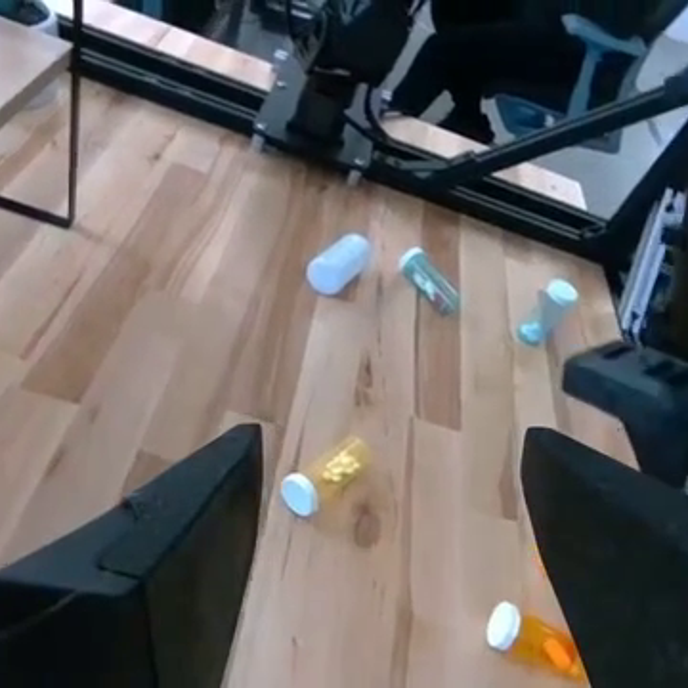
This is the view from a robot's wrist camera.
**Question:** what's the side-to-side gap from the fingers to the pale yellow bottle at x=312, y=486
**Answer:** Taken left-right from the claw, the pale yellow bottle at x=312, y=486 is located 3.3 centimeters to the left.

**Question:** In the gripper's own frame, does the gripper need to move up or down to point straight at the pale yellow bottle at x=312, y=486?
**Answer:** In gripper coordinates, pointing straight at the pale yellow bottle at x=312, y=486 requires the gripper to move down.

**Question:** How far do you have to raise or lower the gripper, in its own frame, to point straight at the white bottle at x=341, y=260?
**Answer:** The gripper's vertical error to the white bottle at x=341, y=260, expressed in its own frame, is 5.3 centimeters down.

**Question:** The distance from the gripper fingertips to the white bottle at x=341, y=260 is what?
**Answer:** The separation between the fingertips and the white bottle at x=341, y=260 measures 42.3 centimeters.

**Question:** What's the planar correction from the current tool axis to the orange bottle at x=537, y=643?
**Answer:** Aligning the claw with the orange bottle at x=537, y=643 in the gripper frame takes 10.5 centimeters to the right and 24.2 centimeters down.

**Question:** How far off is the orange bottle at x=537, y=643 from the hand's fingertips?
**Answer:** Distance from the claw tips to the orange bottle at x=537, y=643 is estimated at 32.9 centimeters.

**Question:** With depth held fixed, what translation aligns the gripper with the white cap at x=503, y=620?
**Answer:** Aiming the tool tip at the white cap at x=503, y=620 without moving forward requires 8.3 centimeters to the right and 22.5 centimeters down.

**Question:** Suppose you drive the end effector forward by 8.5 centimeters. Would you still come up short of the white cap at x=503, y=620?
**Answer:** Yes.

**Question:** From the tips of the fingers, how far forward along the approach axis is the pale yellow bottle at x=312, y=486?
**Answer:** To be level with the pale yellow bottle at x=312, y=486, the gripper must still advance 23.5 centimeters.

